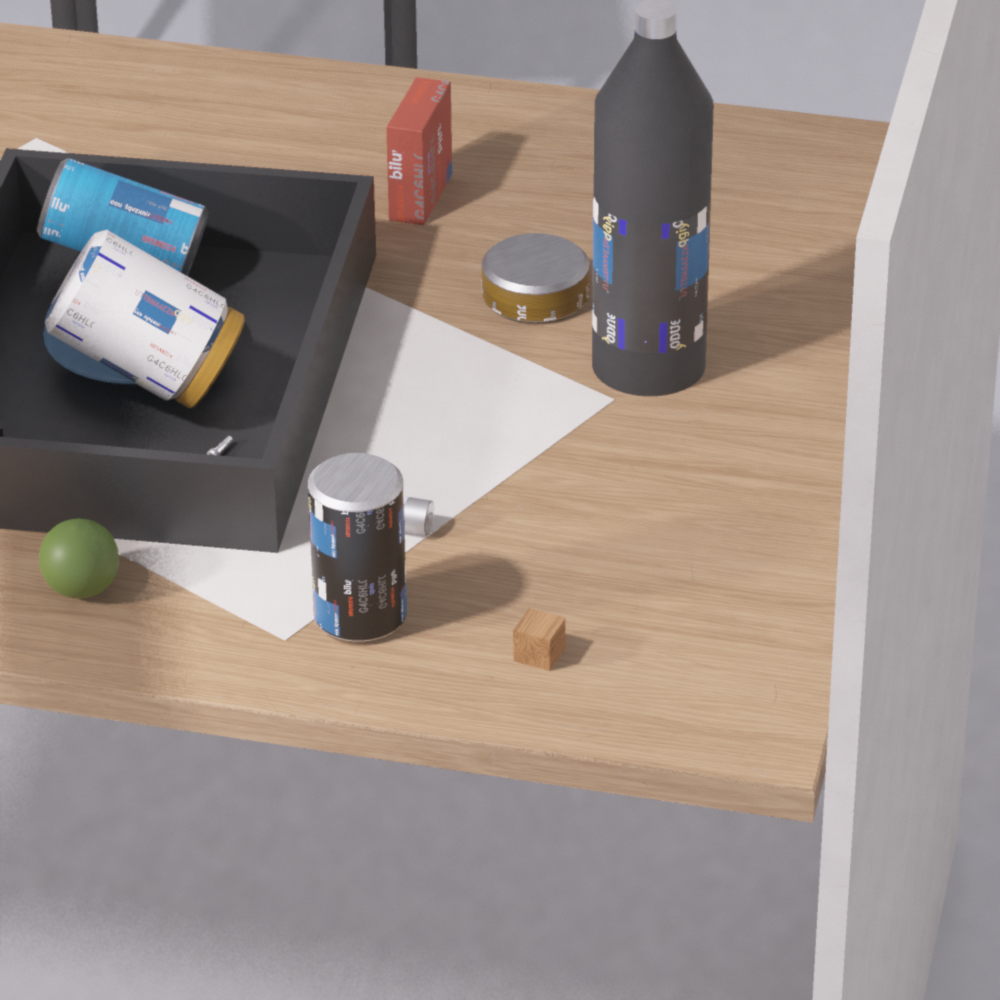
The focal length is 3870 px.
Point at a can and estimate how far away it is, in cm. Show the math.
Location: (357, 547)
Endpoints: (354, 453), (360, 641)
Apparent size = √((360 - 354)² + (641 - 453)²) = 188 px
True size ≈ 13.3 cm
Distance from the camera = focal length × true size / apparent size = 3870 × 13.3 / 188 = 273.8 cm
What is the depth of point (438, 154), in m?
3.157
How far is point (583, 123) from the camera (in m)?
3.277
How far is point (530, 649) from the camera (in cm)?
268.0
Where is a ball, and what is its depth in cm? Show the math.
Location: (79, 558)
Endpoints: (39, 559), (118, 559)
Apparent size = 118 - 39 = 79 px
True size ≈ 5.5 cm
Distance from the camera = focal length × true size / apparent size = 3870 × 5.5 / 79 = 269.4 cm
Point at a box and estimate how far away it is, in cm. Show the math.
Location: (419, 150)
Endpoints: (419, 77), (419, 224)
Apparent size = 224 - 77 = 147 px
True size ≈ 12.1 cm
Distance from the camera = focal length × true size / apparent size = 3870 × 12.1 / 147 = 318.6 cm
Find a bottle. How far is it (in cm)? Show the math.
Location: (651, 214)
Endpoints: (593, 197), (710, 199)
Apparent size = √((710 - 593)² + (199 - 197)²) = 117 px
True size ≈ 8.7 cm
Distance from the camera = focal length × true size / apparent size = 3870 × 8.7 / 117 = 287.8 cm
